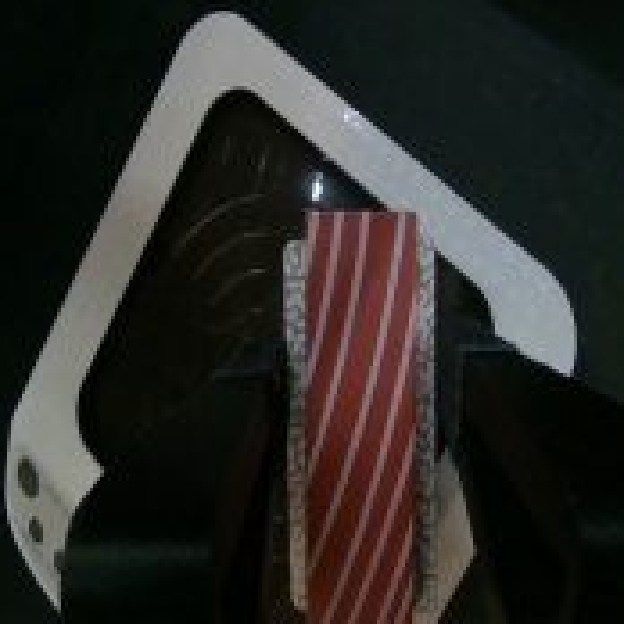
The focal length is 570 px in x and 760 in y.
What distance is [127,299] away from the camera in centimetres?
20.9

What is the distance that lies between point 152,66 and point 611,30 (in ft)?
0.531

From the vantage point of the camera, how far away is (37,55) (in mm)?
231

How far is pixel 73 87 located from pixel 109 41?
0.021 meters

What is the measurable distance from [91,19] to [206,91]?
0.210 ft

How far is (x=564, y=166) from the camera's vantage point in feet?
0.568

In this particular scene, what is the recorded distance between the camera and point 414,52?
0.614ft

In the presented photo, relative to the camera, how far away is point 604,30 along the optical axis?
0.170m

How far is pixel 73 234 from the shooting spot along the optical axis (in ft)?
0.730

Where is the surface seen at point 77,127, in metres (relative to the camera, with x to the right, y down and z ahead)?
(-0.093, -0.055, 0.223)

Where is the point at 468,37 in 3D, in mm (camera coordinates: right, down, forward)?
(52, -68, 182)

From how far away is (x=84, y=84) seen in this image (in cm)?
22.4

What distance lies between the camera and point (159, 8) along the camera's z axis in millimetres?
215

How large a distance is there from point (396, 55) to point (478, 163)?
0.040m

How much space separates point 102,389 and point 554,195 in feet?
0.545

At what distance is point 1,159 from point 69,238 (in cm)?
4.4

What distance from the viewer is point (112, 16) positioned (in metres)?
0.221

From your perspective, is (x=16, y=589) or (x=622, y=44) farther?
(x=16, y=589)

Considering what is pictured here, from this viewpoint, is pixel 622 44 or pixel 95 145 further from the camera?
pixel 95 145

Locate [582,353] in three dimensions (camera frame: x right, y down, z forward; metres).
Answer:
(0.084, 0.010, 0.171)
